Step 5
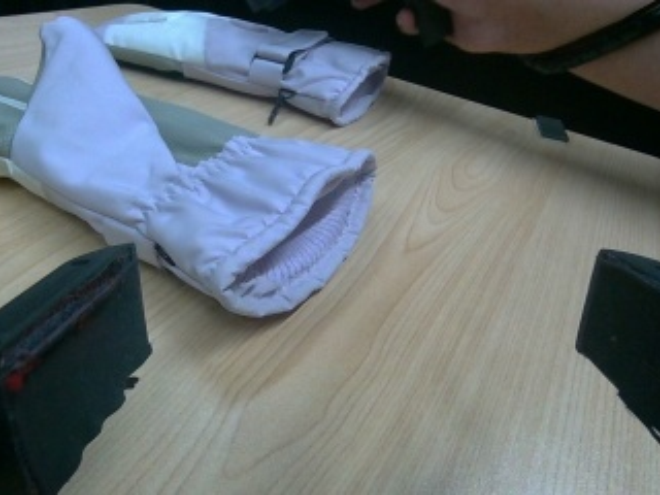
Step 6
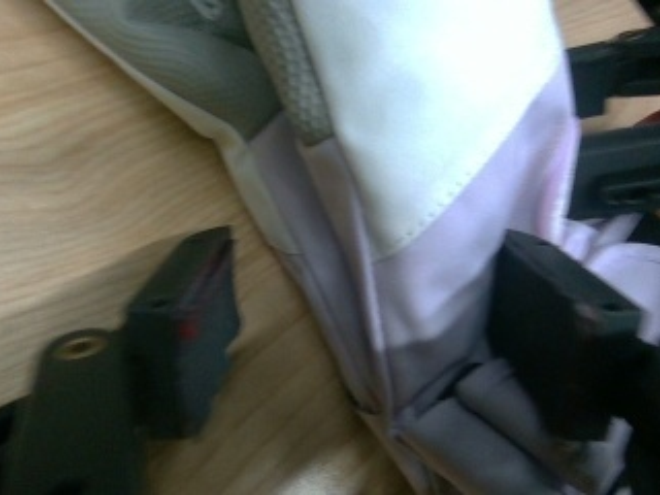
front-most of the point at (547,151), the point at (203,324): The point at (203,324).
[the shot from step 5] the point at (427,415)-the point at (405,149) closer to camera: The point at (427,415).
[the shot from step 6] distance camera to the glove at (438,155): 95 mm.
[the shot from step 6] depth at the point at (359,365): 94 mm.
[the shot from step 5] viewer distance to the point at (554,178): 298 mm.
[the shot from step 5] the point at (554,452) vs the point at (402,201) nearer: The point at (554,452).
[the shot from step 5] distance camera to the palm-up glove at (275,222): 156 mm.
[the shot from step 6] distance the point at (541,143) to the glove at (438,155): 22 mm.
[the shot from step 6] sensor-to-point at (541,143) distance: 96 mm.
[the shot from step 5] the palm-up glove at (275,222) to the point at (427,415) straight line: 82 mm.
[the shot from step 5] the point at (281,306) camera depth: 164 mm.
